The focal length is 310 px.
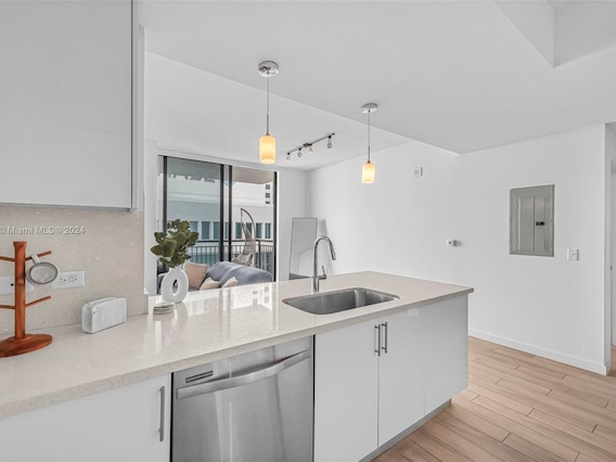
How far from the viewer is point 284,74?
1986 mm

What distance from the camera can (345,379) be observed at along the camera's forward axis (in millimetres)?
1503

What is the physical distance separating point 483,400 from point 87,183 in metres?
2.91

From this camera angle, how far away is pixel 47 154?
98 cm

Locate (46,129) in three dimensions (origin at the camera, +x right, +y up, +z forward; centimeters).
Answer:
(-88, 34, 98)

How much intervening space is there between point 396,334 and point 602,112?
2.59m

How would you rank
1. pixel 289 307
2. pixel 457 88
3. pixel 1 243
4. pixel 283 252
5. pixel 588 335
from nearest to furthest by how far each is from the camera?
pixel 1 243, pixel 289 307, pixel 457 88, pixel 588 335, pixel 283 252

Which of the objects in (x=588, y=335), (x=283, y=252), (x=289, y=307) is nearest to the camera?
(x=289, y=307)

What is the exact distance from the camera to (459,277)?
3973 millimetres

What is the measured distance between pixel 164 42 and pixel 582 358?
4.30 meters

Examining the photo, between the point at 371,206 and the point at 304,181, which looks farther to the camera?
the point at 304,181

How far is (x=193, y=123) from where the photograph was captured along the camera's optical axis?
349cm

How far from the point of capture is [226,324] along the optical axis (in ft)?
4.41

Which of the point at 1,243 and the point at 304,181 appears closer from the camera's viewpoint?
the point at 1,243

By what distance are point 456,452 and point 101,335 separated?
2005 mm

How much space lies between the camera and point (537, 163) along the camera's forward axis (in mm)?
3326

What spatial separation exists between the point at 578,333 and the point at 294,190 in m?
4.65

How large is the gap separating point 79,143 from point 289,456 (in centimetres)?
148

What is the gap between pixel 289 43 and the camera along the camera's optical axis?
166 cm

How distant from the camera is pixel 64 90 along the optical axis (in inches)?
39.6

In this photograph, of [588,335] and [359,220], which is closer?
[588,335]

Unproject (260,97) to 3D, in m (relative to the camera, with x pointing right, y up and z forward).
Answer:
(-0.44, 1.23, 2.79)

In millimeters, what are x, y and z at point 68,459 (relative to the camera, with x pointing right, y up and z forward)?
(-679, -647, 833)
